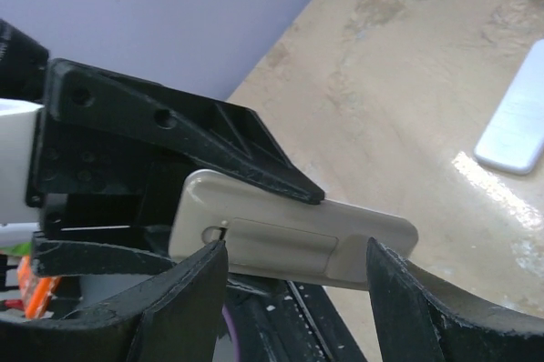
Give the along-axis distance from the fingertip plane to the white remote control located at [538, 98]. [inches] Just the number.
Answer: 8.0
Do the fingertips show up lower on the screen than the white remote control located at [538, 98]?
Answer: yes
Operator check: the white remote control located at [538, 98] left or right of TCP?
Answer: right
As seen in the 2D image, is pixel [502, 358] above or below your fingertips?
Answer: below
